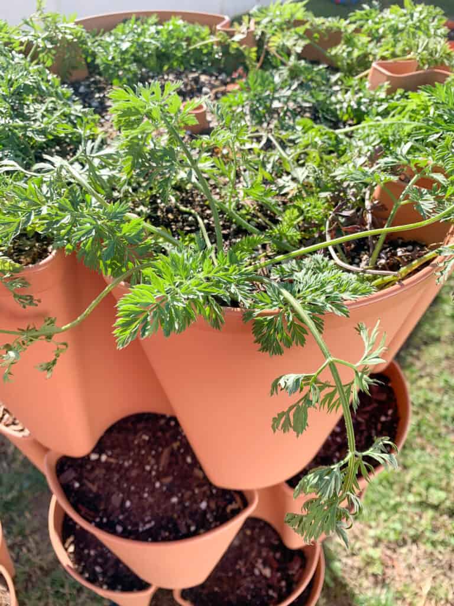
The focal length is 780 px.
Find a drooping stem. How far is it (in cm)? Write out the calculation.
Pixel: (333, 373)
Edges: (268, 278), (353, 483)
Apparent size = sqrt((353 - 268)^2 + (483 - 278)^2) = 222 px
Real size ≈ 13.0 cm
Depth = focal length * real size / apparent size = 780 * 13.0 / 222 = 45.7 cm
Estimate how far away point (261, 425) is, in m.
0.58
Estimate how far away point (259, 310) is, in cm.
47.6
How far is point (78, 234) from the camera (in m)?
0.48
